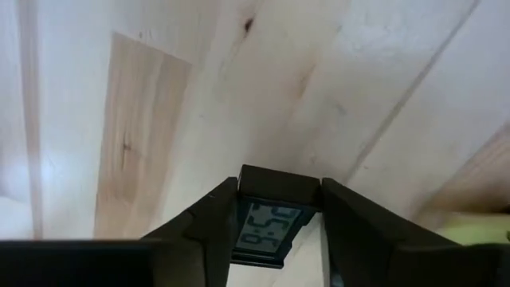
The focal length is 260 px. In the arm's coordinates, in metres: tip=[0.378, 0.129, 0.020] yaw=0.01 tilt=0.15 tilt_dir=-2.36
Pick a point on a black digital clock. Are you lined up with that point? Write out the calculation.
Black digital clock: at (272, 218)
Where the gripper would land: (280, 188)
Error right in the picture ≈ -0.003 m
Error up in the picture ≈ -0.009 m
Picture right, in the arm's axes = (cos(yaw), sin(yaw)) = (cos(0.01), sin(0.01)) = (1.000, 0.010)
Picture up, in the arm's axes = (-sin(yaw), cos(yaw)) = (-0.010, 1.000)
Move = error right × picture right + error up × picture up = -0.003 × (1.000, 0.010) + (-0.009) × (-0.010, 1.000) = (-0.003, -0.009) m
Target = tip + move = (0.378, 0.129) + (-0.003, -0.009) = (0.375, 0.120) m
Length of the move = √((-0.003)² + (-0.009)²) = 0.009 m
Lined up (within 0.02 m)? 0.009 < 0.02, so yes
